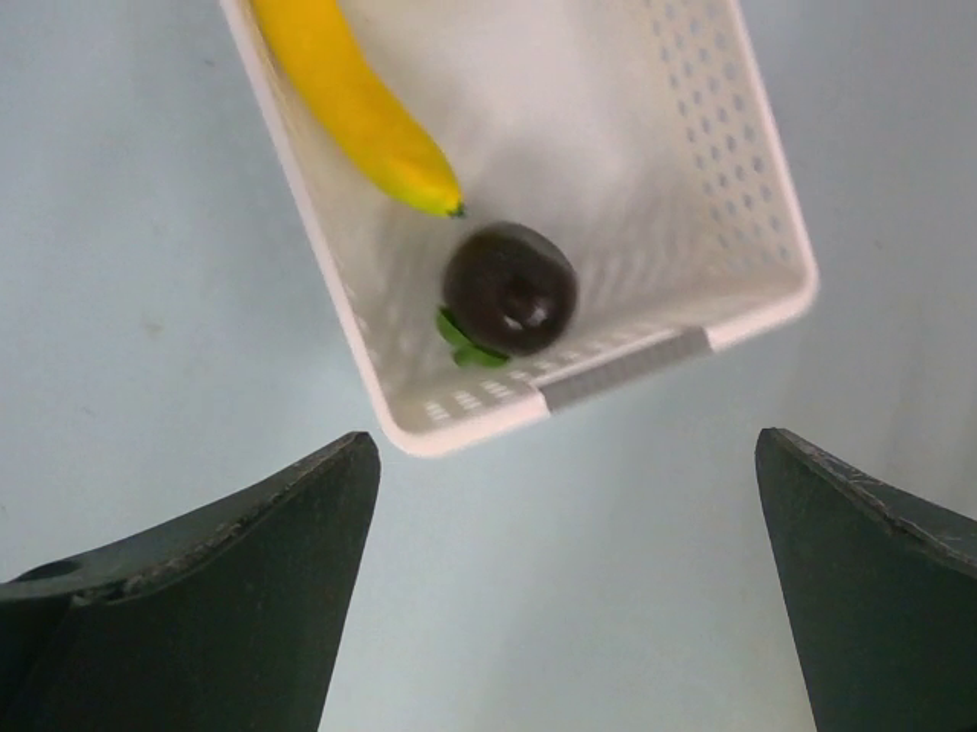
If this photo were flipped vertically, which side of the yellow fruit at (354, 105) would the dark purple fruit at (512, 278) appear on, right or left? right
In a left-right flipped copy of this picture, which side would the dark purple fruit at (512, 278) be on relative to the yellow fruit at (354, 105), right or left? left
